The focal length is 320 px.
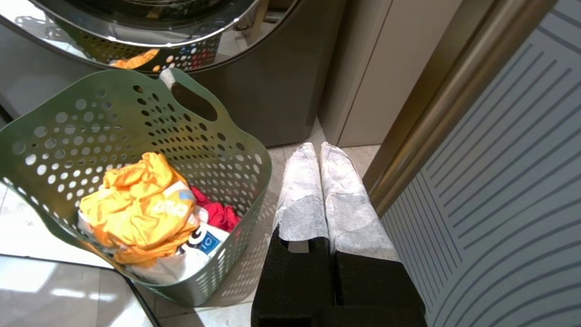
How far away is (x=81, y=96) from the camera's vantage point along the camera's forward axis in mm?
565

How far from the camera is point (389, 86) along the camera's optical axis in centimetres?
74.8

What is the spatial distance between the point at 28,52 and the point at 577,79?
0.723 m

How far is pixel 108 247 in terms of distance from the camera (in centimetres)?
61.7

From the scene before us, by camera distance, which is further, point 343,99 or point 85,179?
point 343,99

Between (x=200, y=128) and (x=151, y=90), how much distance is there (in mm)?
117

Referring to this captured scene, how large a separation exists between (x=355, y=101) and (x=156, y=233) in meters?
0.524

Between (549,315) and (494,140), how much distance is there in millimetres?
134

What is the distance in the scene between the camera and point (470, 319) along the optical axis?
0.306m

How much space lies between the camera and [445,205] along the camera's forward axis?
0.326 metres

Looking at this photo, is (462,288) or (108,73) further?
(108,73)

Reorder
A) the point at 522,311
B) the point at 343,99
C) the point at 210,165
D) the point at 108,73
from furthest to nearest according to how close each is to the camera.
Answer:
the point at 343,99
the point at 210,165
the point at 108,73
the point at 522,311

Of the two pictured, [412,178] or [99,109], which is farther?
[99,109]

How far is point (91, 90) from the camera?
22.64 inches

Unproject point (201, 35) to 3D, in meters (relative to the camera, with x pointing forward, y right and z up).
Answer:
(0.554, -0.155, 0.220)

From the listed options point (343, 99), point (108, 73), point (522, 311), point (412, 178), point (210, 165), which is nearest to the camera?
point (522, 311)

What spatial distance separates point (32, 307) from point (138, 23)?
57.8 centimetres

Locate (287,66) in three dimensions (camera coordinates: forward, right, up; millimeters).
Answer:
(671, -9, 202)

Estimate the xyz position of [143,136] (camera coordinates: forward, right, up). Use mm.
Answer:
(703, -324, 58)

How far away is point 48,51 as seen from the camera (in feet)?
1.776

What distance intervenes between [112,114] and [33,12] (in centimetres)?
20.5

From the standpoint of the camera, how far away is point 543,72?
230 mm

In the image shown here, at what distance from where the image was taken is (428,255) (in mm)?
364
